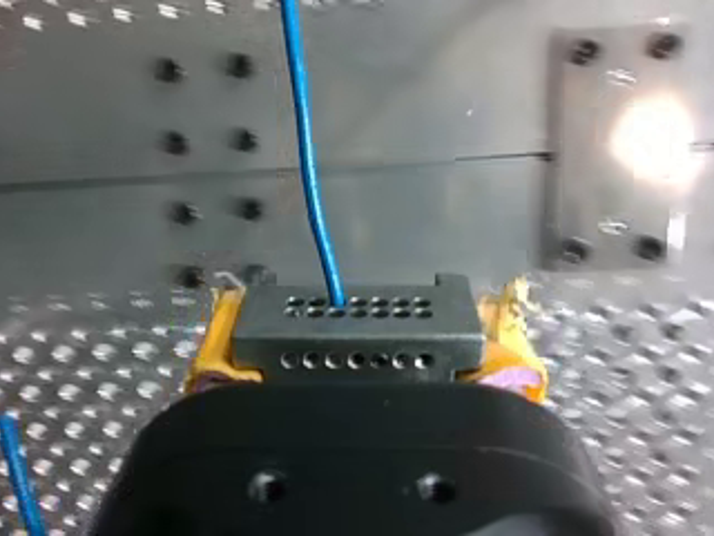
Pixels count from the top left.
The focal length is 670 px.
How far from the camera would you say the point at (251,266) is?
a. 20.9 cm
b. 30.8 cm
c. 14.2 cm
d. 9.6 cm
b. 30.8 cm
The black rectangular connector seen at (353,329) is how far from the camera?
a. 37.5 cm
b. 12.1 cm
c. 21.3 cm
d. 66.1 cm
b. 12.1 cm
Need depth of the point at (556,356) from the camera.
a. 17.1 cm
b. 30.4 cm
b. 30.4 cm
